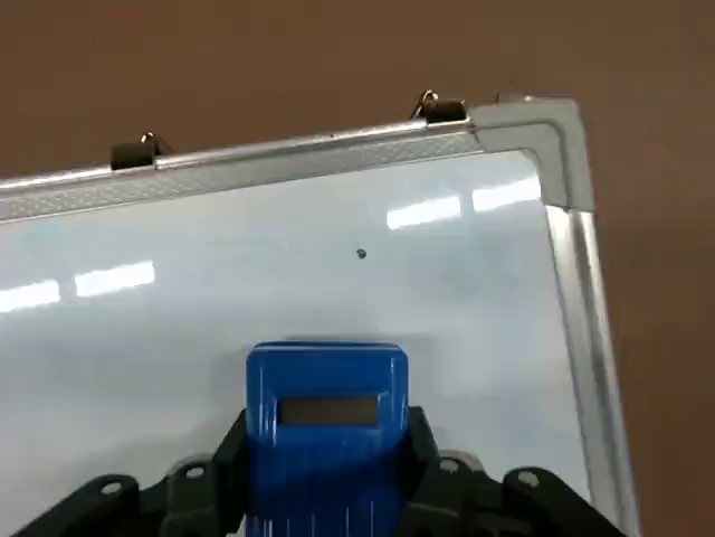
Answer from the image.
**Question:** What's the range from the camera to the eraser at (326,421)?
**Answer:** 0.131 meters

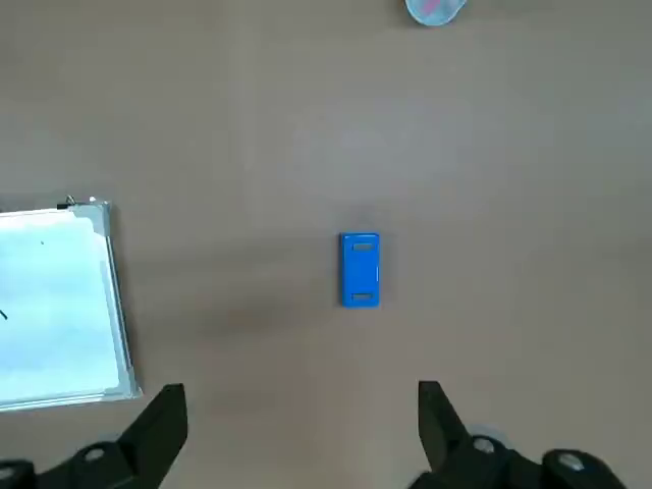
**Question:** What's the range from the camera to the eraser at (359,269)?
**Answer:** 0.569 meters

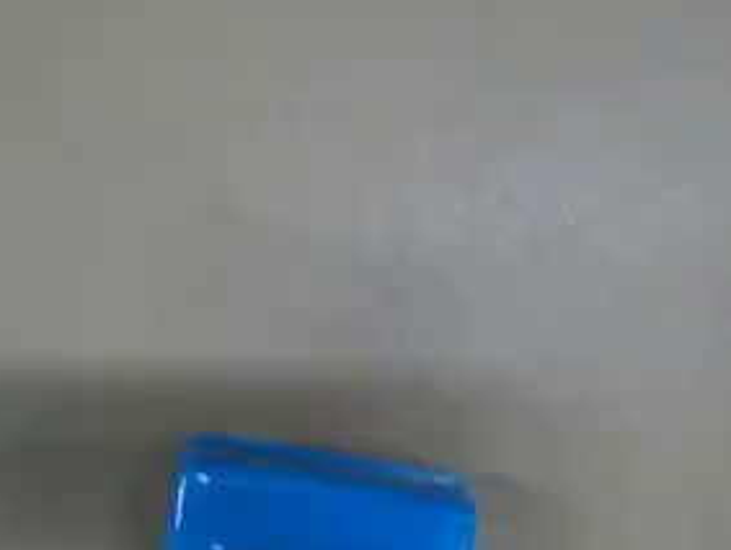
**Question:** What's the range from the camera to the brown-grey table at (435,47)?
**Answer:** 0.200 meters

